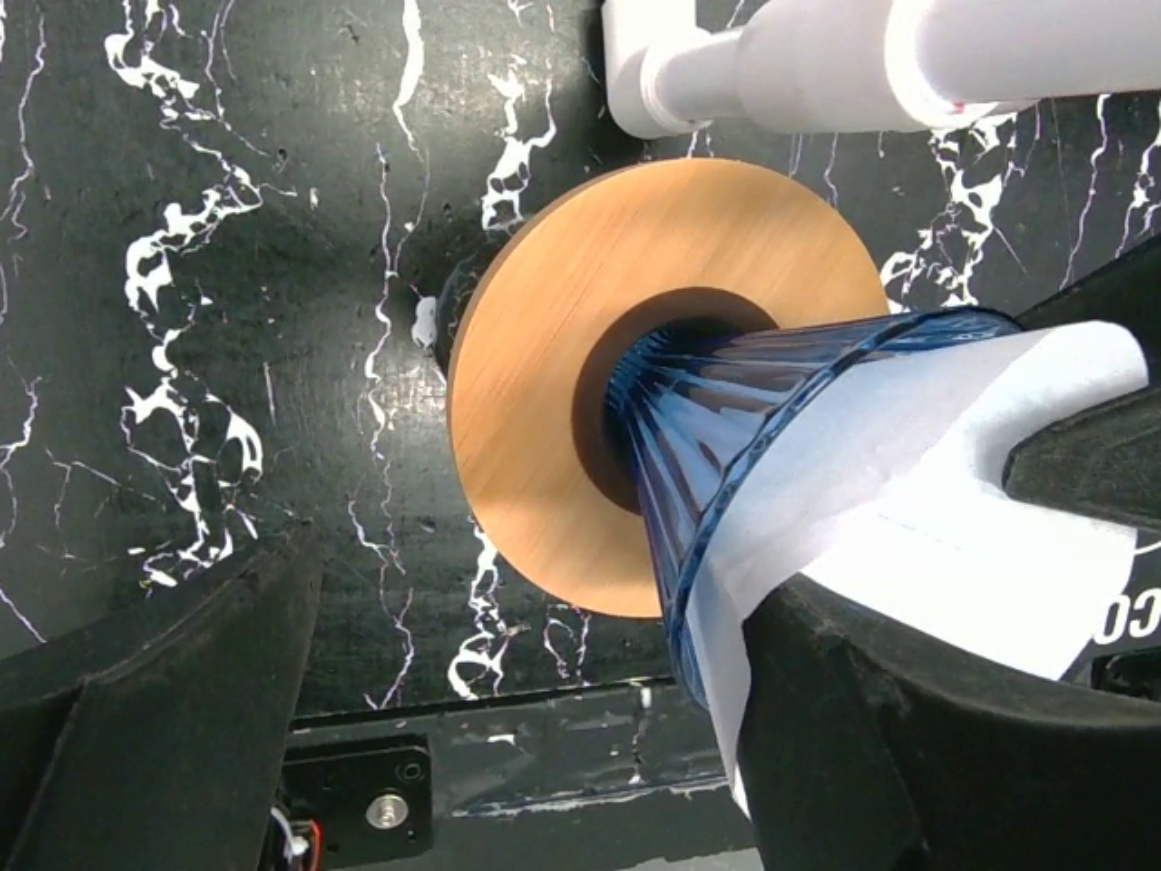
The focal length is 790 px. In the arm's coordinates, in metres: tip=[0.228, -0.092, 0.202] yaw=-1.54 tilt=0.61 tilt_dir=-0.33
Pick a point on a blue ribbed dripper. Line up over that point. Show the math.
Blue ribbed dripper: pixel (706, 398)
Where the gripper would land: (467, 463)
Error right in the picture ≈ 0.037 m
Error up in the picture ≈ 0.026 m
Picture right, in the arm's axes = (cos(yaw), sin(yaw)) = (cos(-1.54), sin(-1.54)) = (0.031, -1.000)
Picture up, in the arm's axes = (-sin(yaw), cos(yaw)) = (1.000, 0.031)
Move = error right × picture right + error up × picture up = 0.037 × (0.031, -1.000) + 0.026 × (1.000, 0.031) = (0.027, -0.036) m
Goal = tip + move = (0.228, -0.092) + (0.027, -0.036) = (0.255, -0.128) m
Length of the move = √(0.027² + (-0.036)²) = 0.045 m
Already lined up (within 0.02 m)? 0.045 ≥ 0.02, so no
